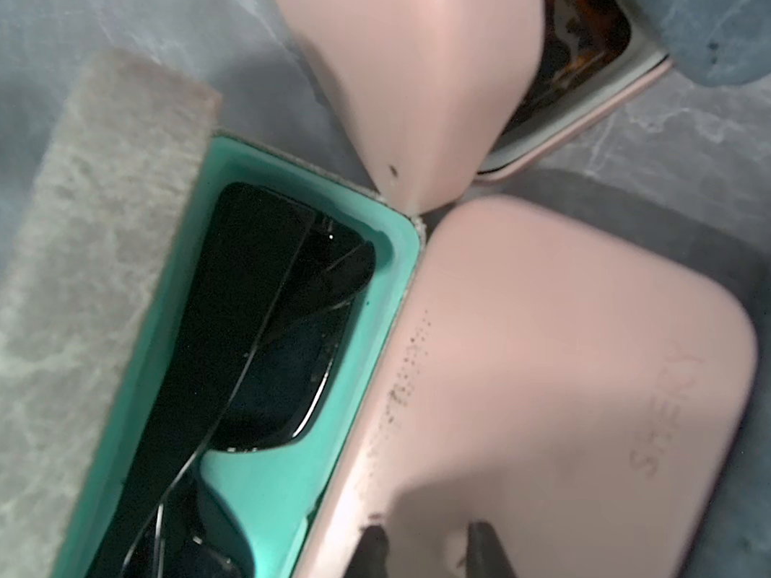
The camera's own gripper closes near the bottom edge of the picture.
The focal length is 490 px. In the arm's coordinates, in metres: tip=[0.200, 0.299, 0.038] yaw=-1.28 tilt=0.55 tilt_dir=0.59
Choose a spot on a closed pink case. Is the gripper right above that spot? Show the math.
Closed pink case: pixel (562, 377)
Spot straight below the gripper: (408, 554)
Gap right in the image ~ 0.030 m
Gap up in the image ~ 0.033 m
Image right, in the arm's axes = (cos(yaw), sin(yaw)) = (cos(-1.28), sin(-1.28)) = (0.287, -0.958)
Image up, in the arm's axes = (-sin(yaw), cos(yaw)) = (0.958, 0.287)
Move = gap right * image right + gap up * image up = 0.030 * (0.287, -0.958) + 0.033 * (0.958, 0.287) = (0.040, -0.019) m
New position = tip + move = (0.200, 0.299) + (0.040, -0.019) = (0.240, 0.280) m
Length of the move = sqrt(0.040**2 + (-0.019)**2) = 0.044 m
Lined up (within 0.02 m)? 0.044 >= 0.02, so no
